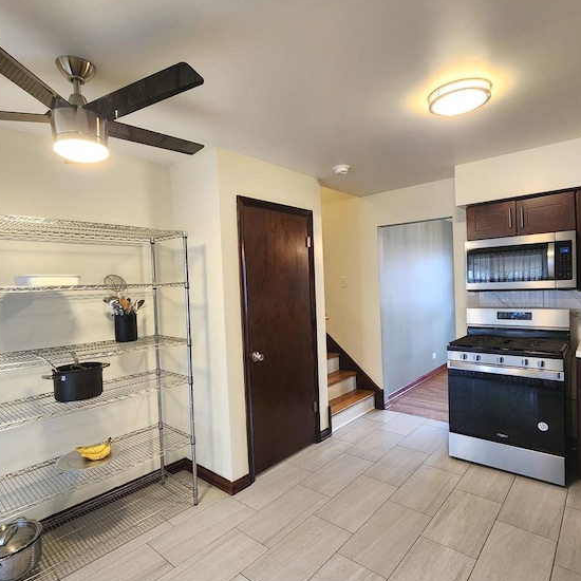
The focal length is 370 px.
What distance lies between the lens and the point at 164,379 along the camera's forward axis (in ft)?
9.59

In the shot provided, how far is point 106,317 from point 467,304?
3.13 meters

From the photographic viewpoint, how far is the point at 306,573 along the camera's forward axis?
187 centimetres

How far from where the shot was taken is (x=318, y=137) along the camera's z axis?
251cm

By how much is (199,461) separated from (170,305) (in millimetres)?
1253

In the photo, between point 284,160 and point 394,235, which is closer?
point 284,160

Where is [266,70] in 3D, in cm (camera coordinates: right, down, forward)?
(-11, -100, 171)

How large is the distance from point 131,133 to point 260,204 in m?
1.34

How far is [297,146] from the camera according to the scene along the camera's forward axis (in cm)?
265

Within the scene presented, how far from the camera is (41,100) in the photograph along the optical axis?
1.38 meters

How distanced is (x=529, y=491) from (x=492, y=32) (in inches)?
108

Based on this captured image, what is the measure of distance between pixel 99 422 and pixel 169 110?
2.10 m

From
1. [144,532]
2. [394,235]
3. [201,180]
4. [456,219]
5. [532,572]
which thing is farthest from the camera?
[394,235]

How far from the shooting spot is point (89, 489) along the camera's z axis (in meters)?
2.51

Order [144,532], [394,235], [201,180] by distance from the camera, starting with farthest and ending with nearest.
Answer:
[394,235] → [201,180] → [144,532]

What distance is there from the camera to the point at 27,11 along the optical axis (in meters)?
1.27

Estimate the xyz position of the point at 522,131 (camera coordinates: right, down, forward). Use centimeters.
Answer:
(159, -109, 258)

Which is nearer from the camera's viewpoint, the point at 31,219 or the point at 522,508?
the point at 31,219

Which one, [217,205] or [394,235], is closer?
[217,205]

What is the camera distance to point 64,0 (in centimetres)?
124

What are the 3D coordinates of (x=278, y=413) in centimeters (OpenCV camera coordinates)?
(-10, 102, 303)

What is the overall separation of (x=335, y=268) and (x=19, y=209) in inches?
127

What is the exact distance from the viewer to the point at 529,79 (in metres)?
1.90
